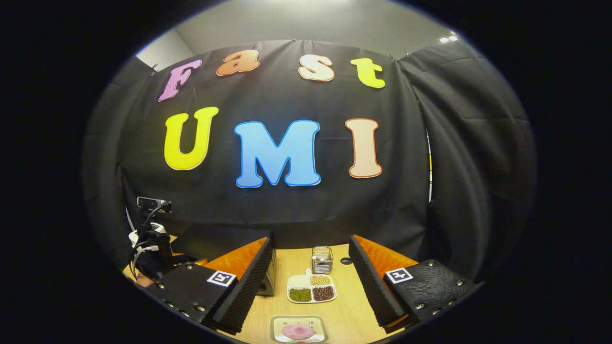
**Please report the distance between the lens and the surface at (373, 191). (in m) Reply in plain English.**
From the viewpoint of this photo, the surface at (373, 191) is 0.724 metres away.

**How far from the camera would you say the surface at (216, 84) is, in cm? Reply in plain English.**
The surface at (216, 84) sits 56.2 centimetres from the camera.

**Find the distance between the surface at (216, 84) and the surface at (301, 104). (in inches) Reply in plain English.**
Taking depth into account, the surface at (216, 84) and the surface at (301, 104) are 19.3 inches apart.

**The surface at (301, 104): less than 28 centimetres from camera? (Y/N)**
N

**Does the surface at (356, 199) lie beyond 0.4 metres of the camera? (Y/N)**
Y

